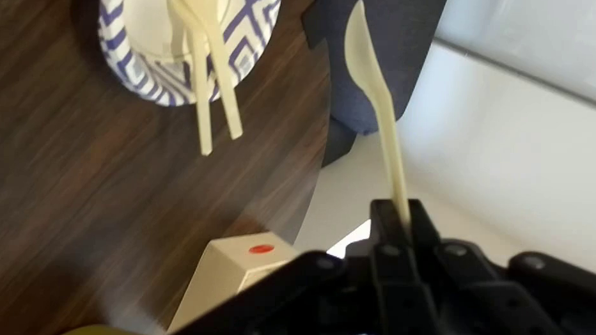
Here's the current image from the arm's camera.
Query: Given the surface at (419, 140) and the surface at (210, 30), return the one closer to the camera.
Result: The closer one is the surface at (210, 30).
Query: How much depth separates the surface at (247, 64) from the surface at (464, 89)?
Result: Just about 4.0 feet.
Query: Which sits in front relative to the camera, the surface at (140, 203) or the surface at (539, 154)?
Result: Going with the surface at (140, 203).
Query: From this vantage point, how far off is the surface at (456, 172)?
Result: Approximately 5.6 feet.
